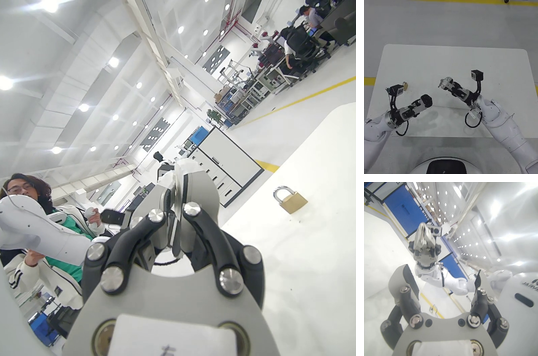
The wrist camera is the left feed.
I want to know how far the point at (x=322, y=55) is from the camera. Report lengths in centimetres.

365.6

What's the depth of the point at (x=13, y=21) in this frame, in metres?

1.543

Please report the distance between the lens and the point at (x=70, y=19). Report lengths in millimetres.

2089

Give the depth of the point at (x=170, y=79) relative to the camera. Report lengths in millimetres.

5290

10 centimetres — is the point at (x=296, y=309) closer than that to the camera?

no

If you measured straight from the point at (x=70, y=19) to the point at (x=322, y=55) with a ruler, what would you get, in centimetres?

542.3

